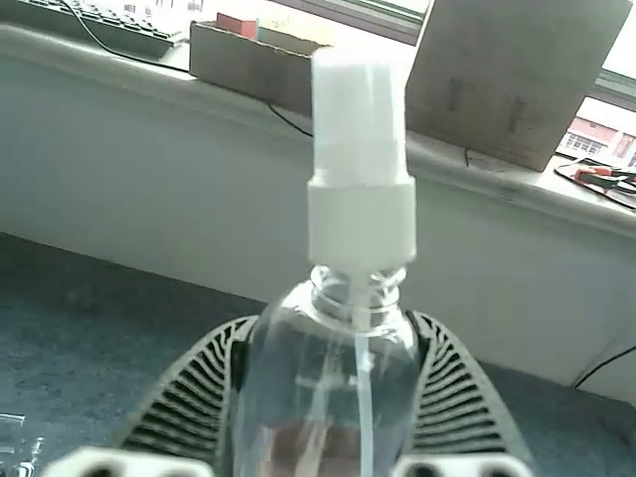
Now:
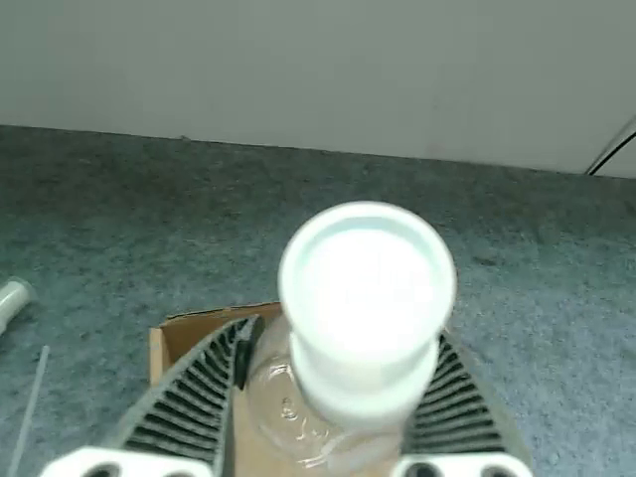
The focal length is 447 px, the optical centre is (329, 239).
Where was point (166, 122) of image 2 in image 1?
[278, 281]
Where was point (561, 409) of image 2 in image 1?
out of view
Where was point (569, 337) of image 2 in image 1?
out of view
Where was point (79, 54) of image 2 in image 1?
[242, 236]
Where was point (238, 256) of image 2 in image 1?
hidden
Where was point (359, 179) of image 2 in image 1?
hidden
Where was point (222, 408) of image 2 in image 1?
on the gripper
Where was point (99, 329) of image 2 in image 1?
hidden
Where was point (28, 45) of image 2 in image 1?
[215, 226]
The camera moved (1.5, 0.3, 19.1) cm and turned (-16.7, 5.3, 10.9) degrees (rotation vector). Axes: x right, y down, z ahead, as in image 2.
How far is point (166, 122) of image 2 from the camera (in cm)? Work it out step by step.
Match in image 1: (278, 281)
Lens distortion: small
Without the rotation = (278, 281) rotated by (16.7, -5.3, -10.9) degrees = (231, 163)
Shift in x = 231 - 166 = 65 px
Pixels from centre = 231 - 329 = -98 px
Depth = (focal length * move right - pixels from centre * move ahead) / shift = (447 * 1.5 - (-98) * 19.1) / 65 = (670.5 - (-1871.8)) / 65 = 2542.3 / 65 = 39.1 cm
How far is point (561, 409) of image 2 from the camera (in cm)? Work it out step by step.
Match in image 1: out of view, so can't triangulate
Depth: about 27.7 cm
